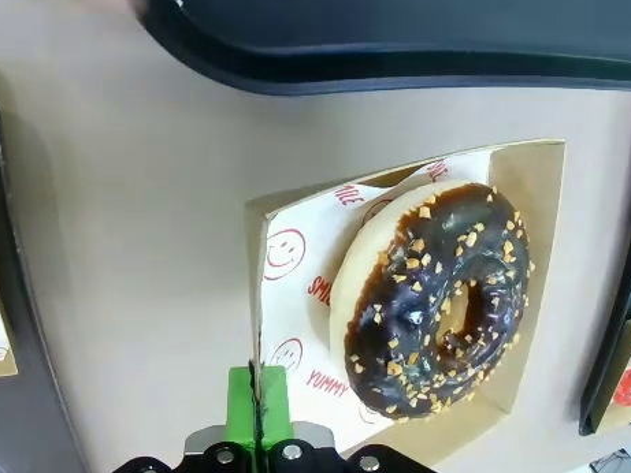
> Compute the depth of the box liner located at (304, 357) in camera coordinates.
16.9 centimetres.
> What's the camera depth reading for the spot at pixel (122, 458)?
36.8 centimetres.
> How far would I have to move to get from the spot at pixel (263, 372) to the box liner located at (304, 357) in a straight line?
4.1 centimetres.
> Which has the larger distance to the camera, the spot at pixel (453, 256) or the spot at pixel (263, 372)?
The spot at pixel (453, 256).
> How far does the spot at pixel (222, 108) lie from the point of view of this shot?
28.2 centimetres.
> Estimate the distance from the camera to the spot at pixel (418, 245).
15.0 centimetres.
> is the spot at pixel (433, 352) more distant from the lens than the spot at pixel (127, 203)
(Y/N)
N.
> Can you measure the spot at pixel (122, 458) to the spot at pixel (453, 256)?
34.9 centimetres.
